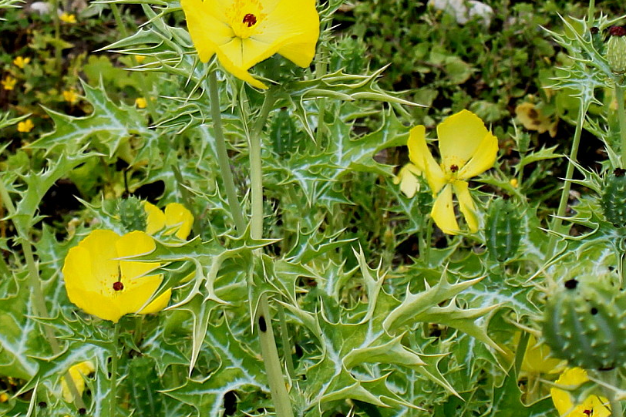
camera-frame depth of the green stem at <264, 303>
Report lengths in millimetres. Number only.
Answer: 598
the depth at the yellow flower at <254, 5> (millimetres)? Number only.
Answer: 592
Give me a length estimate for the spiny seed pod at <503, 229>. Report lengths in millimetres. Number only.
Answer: 32
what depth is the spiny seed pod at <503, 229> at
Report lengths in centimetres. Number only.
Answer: 67.3
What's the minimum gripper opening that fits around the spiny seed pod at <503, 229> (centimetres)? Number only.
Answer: 2.1
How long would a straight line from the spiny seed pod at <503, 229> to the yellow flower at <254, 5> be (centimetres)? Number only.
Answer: 18.6
